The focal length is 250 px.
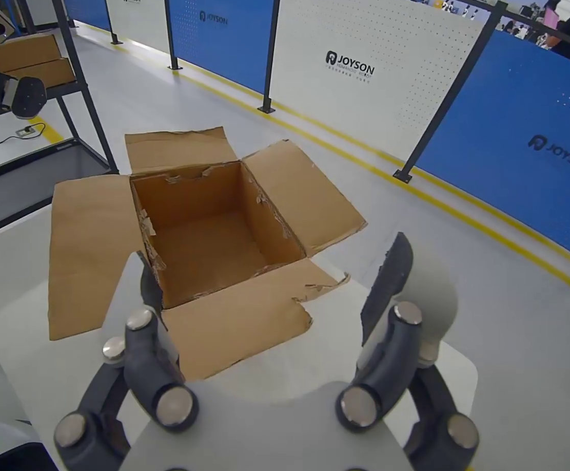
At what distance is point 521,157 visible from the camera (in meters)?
1.43

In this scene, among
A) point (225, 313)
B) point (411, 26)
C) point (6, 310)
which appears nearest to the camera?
point (225, 313)

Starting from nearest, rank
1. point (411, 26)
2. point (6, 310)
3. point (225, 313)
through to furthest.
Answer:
point (225, 313) < point (6, 310) < point (411, 26)

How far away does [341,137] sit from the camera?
222.5cm

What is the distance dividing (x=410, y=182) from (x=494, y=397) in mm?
1427

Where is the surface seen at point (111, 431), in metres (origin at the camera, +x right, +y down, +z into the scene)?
(-0.048, 0.054, 0.065)

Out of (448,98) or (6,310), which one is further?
(448,98)

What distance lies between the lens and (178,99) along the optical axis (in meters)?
2.33

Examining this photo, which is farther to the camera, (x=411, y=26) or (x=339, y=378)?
(x=411, y=26)

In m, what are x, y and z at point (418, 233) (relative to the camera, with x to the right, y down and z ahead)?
(0.856, 0.002, 1.599)

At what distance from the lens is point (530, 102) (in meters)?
1.27

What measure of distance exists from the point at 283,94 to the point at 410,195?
4.658ft

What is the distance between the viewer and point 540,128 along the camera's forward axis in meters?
1.30

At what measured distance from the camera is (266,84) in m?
2.23

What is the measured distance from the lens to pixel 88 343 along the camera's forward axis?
417mm

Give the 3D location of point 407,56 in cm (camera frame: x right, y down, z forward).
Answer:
(78.8, -114.2, 149.6)

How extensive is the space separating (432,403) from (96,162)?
4.408 feet

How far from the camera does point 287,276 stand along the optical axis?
0.36 meters

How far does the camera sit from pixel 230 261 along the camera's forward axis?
0.56 m

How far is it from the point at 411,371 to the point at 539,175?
2075mm

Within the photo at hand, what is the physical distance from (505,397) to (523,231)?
50.19 inches

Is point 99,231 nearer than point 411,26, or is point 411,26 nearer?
point 99,231

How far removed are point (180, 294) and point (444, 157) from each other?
1.92 m
